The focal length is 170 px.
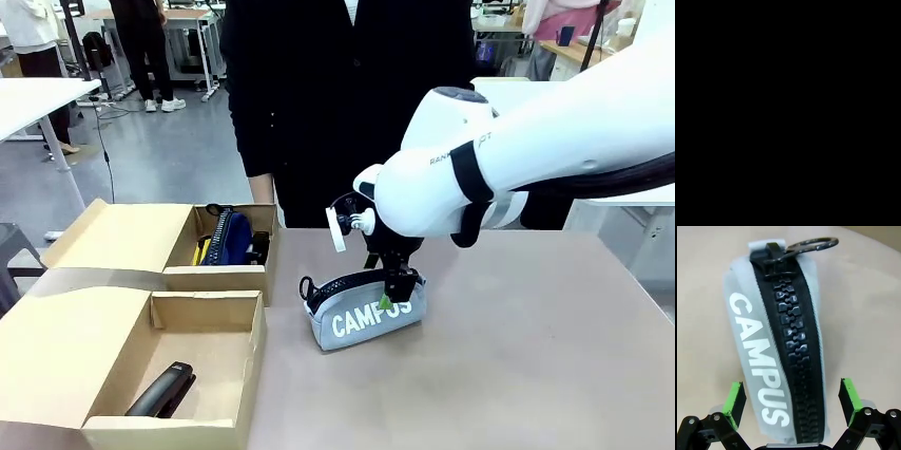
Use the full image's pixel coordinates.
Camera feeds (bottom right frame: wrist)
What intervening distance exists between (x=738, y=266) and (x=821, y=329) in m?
0.131

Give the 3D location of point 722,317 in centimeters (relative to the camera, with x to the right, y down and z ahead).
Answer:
(-7.9, -2.5, 19.1)

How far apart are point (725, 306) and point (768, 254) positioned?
101mm

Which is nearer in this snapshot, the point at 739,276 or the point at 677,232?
the point at 739,276

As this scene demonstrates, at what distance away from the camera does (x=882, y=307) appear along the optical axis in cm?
21.8

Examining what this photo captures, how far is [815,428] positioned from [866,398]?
0.150m

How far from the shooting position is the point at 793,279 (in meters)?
0.108

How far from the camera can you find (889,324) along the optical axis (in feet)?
0.737

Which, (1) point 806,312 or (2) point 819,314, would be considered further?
(2) point 819,314

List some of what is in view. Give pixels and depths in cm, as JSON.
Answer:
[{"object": "grey pencil case", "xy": [777, 343], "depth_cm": 11.3}]

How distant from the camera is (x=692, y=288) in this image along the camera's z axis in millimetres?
179

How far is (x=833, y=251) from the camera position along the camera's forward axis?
0.194 m

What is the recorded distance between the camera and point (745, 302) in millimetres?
146

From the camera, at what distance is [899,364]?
0.790 feet

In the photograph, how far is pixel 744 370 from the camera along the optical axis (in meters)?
0.185

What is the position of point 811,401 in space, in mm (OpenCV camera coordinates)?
(18, 49, 124)

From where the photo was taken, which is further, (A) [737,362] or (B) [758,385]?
(A) [737,362]

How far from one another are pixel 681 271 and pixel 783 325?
0.535ft
